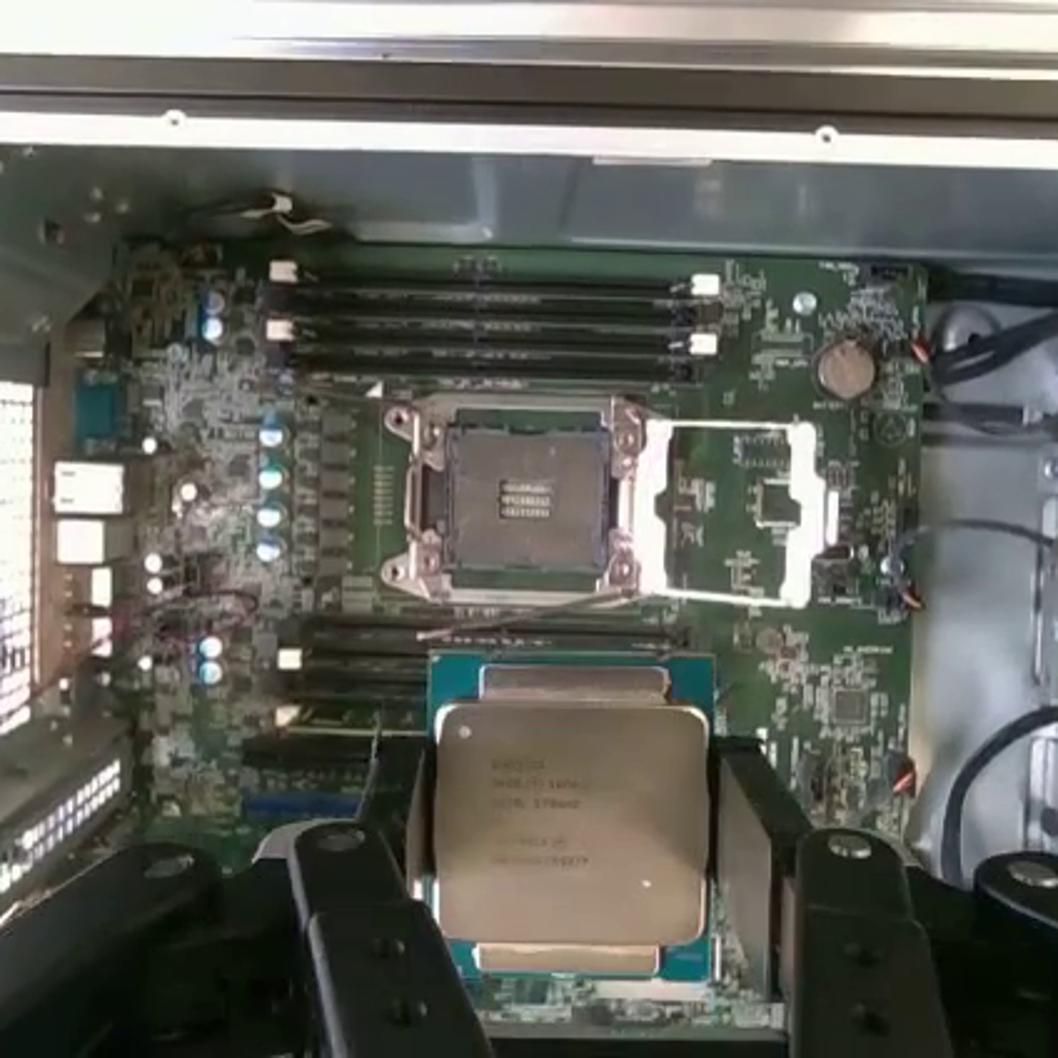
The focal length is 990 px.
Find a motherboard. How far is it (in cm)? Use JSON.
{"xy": [527, 460], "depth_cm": 35.7}
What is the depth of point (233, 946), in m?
0.100
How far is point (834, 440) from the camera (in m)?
0.359
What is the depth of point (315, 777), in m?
0.363
